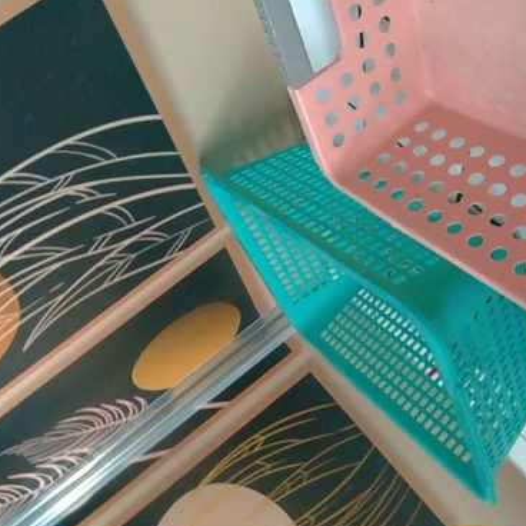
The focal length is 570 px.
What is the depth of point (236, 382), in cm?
89.6
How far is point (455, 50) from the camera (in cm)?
30.0
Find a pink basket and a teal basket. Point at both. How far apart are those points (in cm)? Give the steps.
Pink basket: at (492, 123), depth: about 31.3 cm
Teal basket: at (442, 352), depth: about 32.6 cm
Gap in the image plane: about 13.0 cm
Depth gap = 32.6 - 31.3 = 1.3 cm
Straight-line distance = sqrt(gap in the image plane^2 + depth gap^2) = sqrt(13.0^2 + 1.3^2) = 13.1 cm
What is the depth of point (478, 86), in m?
0.304
